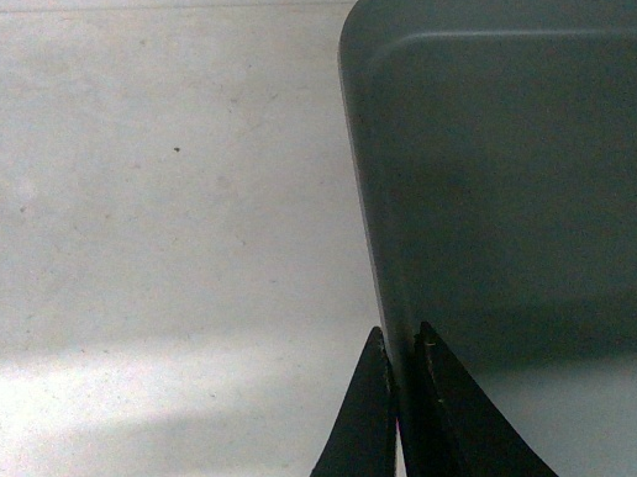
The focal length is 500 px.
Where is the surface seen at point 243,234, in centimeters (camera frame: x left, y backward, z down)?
(3.1, -20.9, -0.2)

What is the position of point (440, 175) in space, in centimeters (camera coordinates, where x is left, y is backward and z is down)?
(-3.1, -12.6, -1.6)

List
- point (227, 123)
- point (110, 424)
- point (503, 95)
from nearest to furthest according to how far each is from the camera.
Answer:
point (503, 95)
point (110, 424)
point (227, 123)

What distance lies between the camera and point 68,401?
6.90 inches

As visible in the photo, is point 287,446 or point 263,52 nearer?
point 287,446

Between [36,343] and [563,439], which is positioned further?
[36,343]

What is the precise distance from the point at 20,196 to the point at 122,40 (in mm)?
97

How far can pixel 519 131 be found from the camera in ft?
0.442

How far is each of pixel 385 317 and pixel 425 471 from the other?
29mm

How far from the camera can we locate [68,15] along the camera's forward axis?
0.857 ft

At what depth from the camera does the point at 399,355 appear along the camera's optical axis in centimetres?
9.1

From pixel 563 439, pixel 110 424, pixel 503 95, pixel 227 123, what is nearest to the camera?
pixel 563 439

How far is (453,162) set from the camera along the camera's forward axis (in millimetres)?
128

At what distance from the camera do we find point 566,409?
9.8 cm

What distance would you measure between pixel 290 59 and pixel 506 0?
13.9cm

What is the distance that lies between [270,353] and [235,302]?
0.082ft

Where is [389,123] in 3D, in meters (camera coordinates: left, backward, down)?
(-0.019, -0.132, -0.031)

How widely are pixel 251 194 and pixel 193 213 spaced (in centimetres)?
2.5

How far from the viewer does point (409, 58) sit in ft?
0.466

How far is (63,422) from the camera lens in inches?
6.74

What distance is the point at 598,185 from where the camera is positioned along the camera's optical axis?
127mm

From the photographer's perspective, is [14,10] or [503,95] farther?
[14,10]
